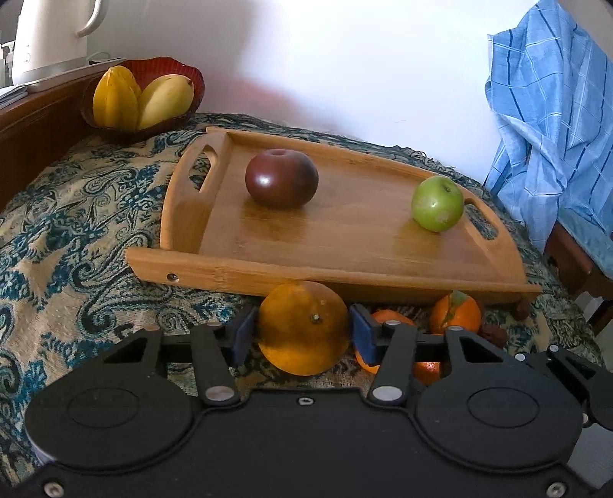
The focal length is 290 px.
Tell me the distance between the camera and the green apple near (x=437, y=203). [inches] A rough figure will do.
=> Close to 10 in.
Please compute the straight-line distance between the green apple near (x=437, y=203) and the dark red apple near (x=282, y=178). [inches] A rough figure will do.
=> About 6 in, straight-line.
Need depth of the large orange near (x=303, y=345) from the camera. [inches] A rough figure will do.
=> The large orange near (x=303, y=345) sits about 5 in away.
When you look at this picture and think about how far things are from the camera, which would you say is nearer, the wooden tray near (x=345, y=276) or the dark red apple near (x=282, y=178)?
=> The wooden tray, I think.
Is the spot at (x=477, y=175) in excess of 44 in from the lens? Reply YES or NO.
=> NO
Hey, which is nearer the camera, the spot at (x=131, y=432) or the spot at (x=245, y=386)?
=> The spot at (x=131, y=432) is closest.
